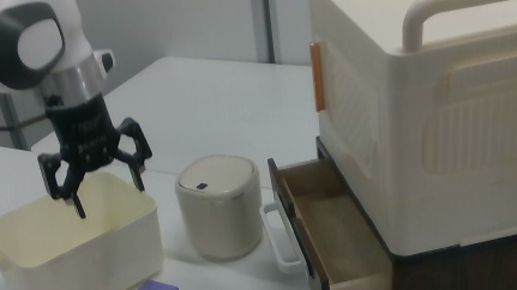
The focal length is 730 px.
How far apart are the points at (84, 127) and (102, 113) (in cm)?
3.1
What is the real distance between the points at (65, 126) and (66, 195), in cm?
10.6
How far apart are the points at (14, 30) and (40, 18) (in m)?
0.038
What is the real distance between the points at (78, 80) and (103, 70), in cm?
6.8
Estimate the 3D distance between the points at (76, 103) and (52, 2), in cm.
13.0
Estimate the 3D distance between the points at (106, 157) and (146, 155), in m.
0.059
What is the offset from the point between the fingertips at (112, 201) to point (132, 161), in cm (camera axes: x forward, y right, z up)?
-2.3, 3.3, 5.6
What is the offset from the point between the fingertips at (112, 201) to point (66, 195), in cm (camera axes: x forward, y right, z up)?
-4.7, -5.3, 0.7
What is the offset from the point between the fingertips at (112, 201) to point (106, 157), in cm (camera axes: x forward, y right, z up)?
-4.5, 0.0, 5.9
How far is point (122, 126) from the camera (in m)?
0.994
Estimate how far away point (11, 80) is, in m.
0.798
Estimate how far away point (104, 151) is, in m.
0.978
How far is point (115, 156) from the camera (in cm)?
99.2
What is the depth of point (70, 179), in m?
0.998
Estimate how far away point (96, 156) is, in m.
0.983
